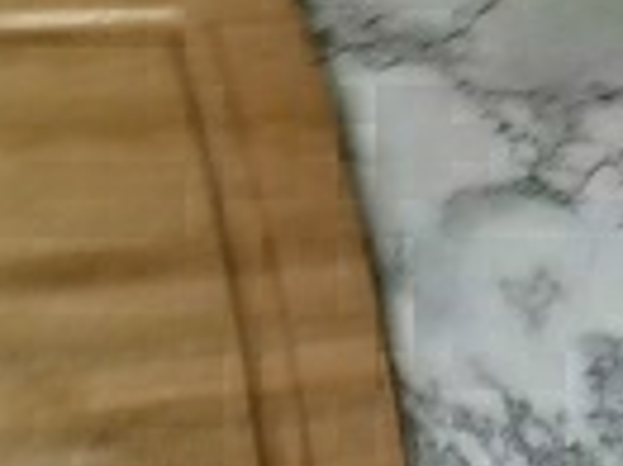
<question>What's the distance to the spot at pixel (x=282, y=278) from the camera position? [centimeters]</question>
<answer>Approximately 28.5 cm.</answer>
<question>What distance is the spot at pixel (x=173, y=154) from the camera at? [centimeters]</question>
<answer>The depth is 29.1 cm.</answer>
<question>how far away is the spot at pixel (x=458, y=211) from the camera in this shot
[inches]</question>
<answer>It's 12.1 in away.</answer>
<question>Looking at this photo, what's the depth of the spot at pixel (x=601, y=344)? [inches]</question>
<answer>I'd estimate 11.8 in.</answer>
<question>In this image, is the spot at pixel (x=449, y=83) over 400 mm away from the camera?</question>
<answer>Nope</answer>
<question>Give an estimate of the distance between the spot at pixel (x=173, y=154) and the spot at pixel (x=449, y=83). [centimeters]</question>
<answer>approx 6.2 cm</answer>
